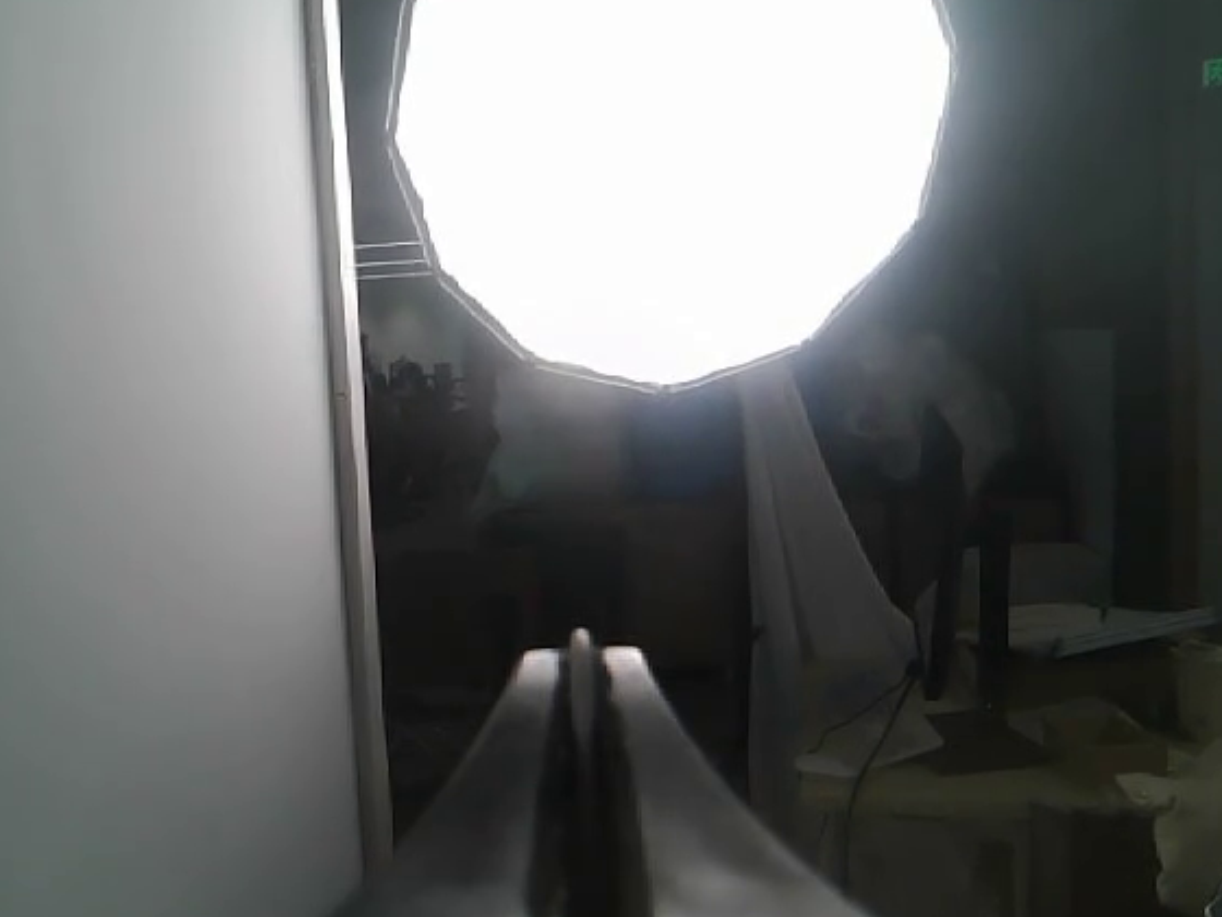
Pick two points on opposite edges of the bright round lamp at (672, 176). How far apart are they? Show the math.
Real size ≈ 86.2 cm
Edge pixels: (402, 176), (926, 176)
Size in the image = 926 - 402 = 524 px
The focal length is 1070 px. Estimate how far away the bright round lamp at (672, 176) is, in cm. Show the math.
Depth = focal length × real size / size in the image = 1070 × 86.2 / 524 = 176.0 cm
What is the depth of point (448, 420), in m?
3.17
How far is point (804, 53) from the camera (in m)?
1.71
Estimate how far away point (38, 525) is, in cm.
86.1
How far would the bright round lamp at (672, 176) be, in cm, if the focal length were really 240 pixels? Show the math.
Depth = focal length × real size / size in the image = 240 × 86.2 / 524 = 39.5 cm
